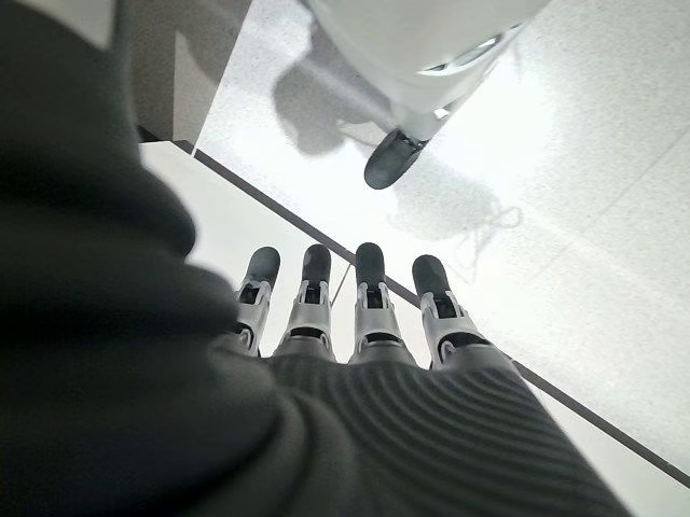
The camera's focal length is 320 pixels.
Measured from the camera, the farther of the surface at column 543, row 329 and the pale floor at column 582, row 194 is the surface at column 543, row 329.
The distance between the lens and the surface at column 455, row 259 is fifty-eight centimetres.
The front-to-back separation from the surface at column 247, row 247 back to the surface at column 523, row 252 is nine centimetres.
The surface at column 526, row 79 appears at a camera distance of forty-seven centimetres.
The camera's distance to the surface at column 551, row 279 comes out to fifty-five centimetres.
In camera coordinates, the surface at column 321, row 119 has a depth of fifty-six centimetres.
